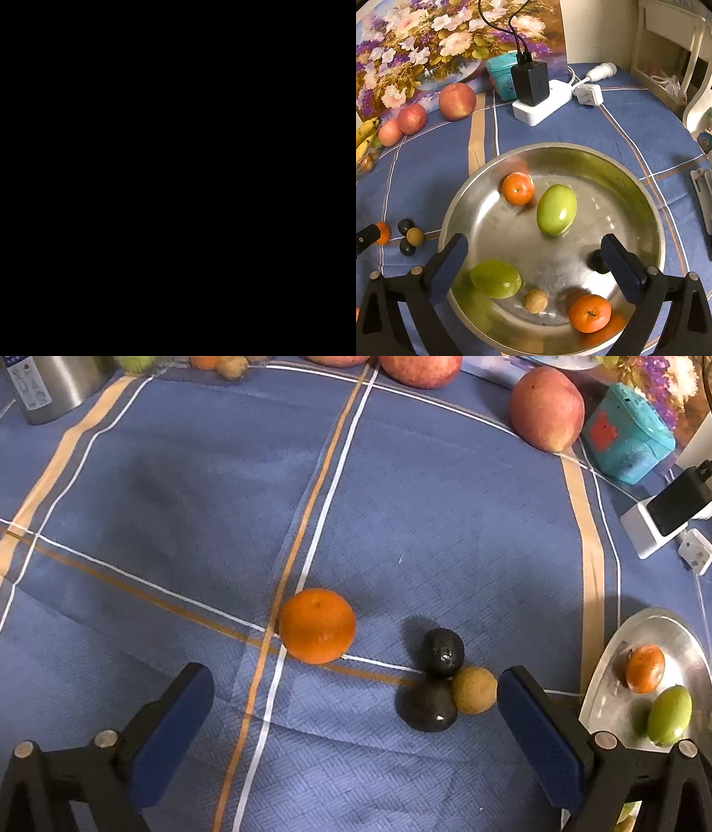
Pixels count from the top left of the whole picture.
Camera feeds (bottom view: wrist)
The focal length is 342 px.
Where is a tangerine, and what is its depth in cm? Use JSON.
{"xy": [317, 626], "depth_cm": 15.1}
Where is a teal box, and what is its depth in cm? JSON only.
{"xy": [628, 435], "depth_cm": 23.7}
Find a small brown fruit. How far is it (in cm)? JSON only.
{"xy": [475, 690], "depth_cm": 15.4}
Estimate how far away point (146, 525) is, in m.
0.186
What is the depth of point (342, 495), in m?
0.214
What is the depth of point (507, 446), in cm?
26.3
